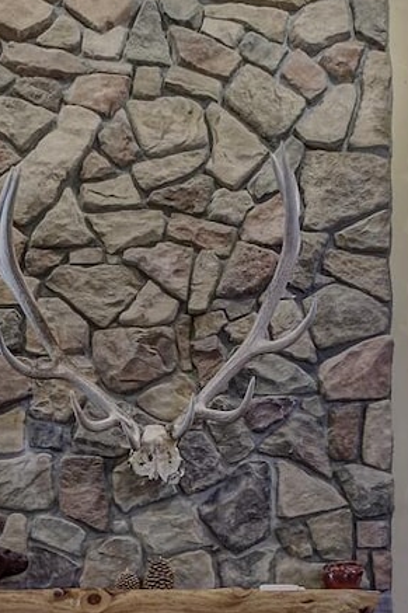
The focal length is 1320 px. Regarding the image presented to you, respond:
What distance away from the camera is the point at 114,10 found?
5336 millimetres

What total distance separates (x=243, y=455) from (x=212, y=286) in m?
0.67

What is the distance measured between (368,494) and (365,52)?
1766mm

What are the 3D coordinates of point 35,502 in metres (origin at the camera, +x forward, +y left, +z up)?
(4.98, 0.64, -0.75)

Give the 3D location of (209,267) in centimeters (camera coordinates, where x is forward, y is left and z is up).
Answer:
(518, -2, 15)

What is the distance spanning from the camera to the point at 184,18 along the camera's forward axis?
17.6 ft

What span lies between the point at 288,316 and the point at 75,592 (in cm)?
136

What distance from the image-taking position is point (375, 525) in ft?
16.8

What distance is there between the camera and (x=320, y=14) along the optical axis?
214 inches

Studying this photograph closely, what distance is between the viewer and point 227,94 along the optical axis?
5.33 m

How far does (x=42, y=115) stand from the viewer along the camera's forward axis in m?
5.24

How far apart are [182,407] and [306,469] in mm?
537

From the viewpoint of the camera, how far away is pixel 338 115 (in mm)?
5347

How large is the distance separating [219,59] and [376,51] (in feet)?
2.08

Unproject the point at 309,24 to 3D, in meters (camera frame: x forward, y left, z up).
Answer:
(5.41, -0.42, 1.12)

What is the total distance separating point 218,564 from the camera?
501 cm

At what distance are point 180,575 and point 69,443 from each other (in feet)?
2.17

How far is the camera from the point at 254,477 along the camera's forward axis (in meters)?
5.07
